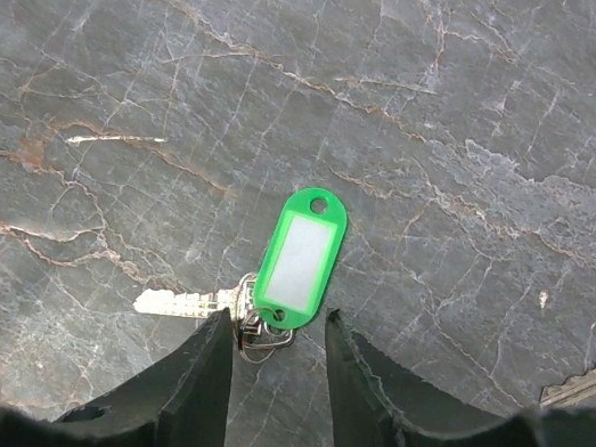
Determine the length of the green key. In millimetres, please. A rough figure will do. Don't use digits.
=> forty-eight millimetres
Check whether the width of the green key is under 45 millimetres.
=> yes
